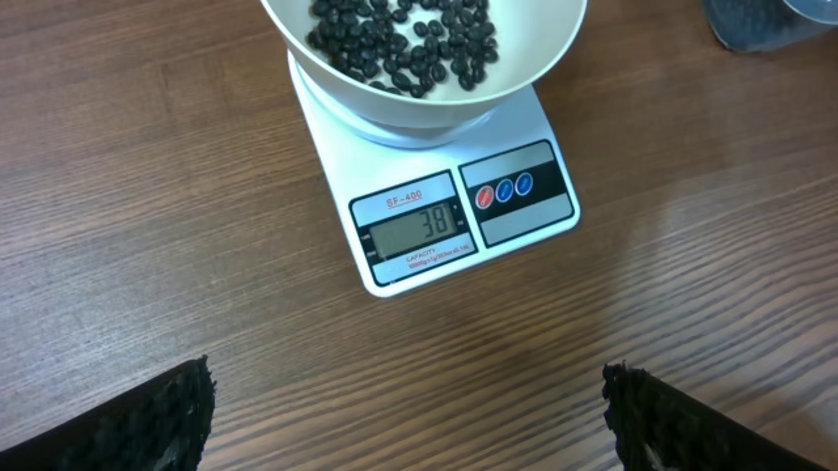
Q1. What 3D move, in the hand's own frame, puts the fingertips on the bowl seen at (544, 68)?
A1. right by 2.3 in / up by 2.2 in / forward by 5.6 in

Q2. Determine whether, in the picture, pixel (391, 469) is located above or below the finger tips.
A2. below

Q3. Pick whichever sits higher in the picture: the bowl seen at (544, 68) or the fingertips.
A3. the bowl seen at (544, 68)

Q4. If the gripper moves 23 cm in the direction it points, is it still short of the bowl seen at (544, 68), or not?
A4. no

